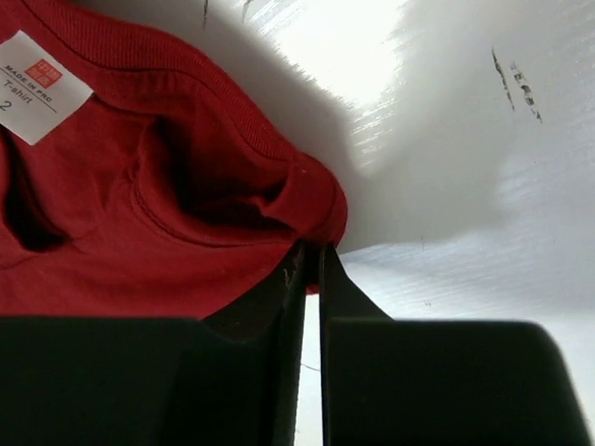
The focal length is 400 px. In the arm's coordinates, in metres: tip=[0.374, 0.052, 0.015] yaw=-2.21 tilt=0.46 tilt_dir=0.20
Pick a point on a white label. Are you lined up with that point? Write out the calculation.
White label: at (37, 85)
Where the gripper would land: (318, 243)
Offset right in the picture ≈ -0.093 m
Offset up in the picture ≈ 0.057 m
Picture right, in the arm's axes = (cos(yaw), sin(yaw)) = (cos(-2.21), sin(-2.21)) = (-0.597, -0.803)
Picture up, in the arm's axes = (-sin(yaw), cos(yaw)) = (0.803, -0.597)
Move = offset right · picture right + offset up · picture up = -0.093 · (-0.597, -0.803) + 0.057 · (0.803, -0.597) = (0.101, 0.041) m
Goal = tip + move = (0.374, 0.052) + (0.101, 0.041) = (0.475, 0.093) m
Distance to move = √(0.101² + 0.041²) = 0.109 m
Lined up (within 0.02 m)? 0.109 ≥ 0.02, so no
